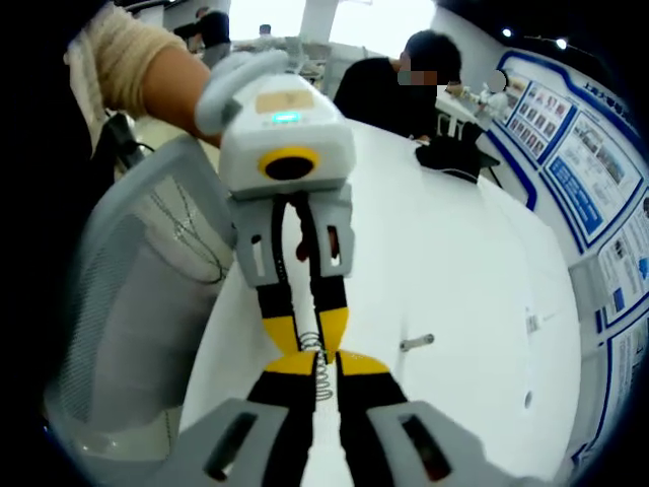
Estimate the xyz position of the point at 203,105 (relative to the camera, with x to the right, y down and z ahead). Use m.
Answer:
(-0.059, -0.069, 0.070)

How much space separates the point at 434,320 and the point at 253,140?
0.306 meters

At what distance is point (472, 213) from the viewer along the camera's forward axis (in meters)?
0.431

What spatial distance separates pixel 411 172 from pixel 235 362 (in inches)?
19.81

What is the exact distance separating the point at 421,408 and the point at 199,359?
0.239m

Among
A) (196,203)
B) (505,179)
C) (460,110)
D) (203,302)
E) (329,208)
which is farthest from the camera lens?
(505,179)

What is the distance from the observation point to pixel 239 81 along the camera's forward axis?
0.072m

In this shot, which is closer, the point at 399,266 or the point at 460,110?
the point at 399,266

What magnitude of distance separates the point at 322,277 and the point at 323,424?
0.182m

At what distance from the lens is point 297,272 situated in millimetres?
275

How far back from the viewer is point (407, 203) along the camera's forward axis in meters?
0.390

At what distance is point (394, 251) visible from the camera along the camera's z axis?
32.2 centimetres

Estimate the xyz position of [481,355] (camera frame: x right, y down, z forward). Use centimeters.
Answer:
(24.8, 17.0, 24.9)

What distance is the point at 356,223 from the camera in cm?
33.7

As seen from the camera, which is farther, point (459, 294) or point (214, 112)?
point (459, 294)

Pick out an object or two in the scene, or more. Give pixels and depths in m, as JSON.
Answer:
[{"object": "seated person", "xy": [406, 86], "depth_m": 0.514}]

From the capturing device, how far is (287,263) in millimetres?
279

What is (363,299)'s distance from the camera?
0.271m
